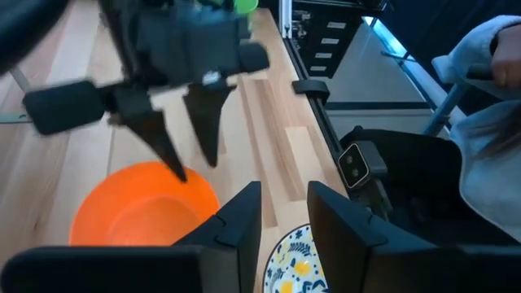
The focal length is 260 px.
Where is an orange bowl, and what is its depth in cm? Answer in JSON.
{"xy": [143, 208], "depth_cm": 26.7}
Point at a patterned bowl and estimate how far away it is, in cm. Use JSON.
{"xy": [294, 273], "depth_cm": 24.5}
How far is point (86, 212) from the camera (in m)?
0.221
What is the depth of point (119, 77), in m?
0.372
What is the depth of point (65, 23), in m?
0.420
